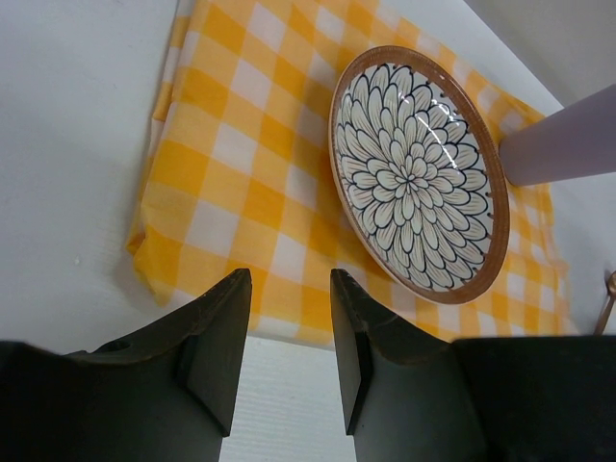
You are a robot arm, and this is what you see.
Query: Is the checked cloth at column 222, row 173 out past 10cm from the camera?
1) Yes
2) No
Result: 1
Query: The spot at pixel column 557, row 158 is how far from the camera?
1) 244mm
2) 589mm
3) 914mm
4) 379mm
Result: 4
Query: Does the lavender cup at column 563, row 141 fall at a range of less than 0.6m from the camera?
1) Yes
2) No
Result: 1
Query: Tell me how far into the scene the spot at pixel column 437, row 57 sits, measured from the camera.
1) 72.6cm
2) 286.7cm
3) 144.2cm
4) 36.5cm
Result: 4
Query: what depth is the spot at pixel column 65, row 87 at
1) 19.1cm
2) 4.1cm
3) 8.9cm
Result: 1
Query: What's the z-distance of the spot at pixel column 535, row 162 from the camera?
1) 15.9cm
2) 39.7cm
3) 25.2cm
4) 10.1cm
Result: 2
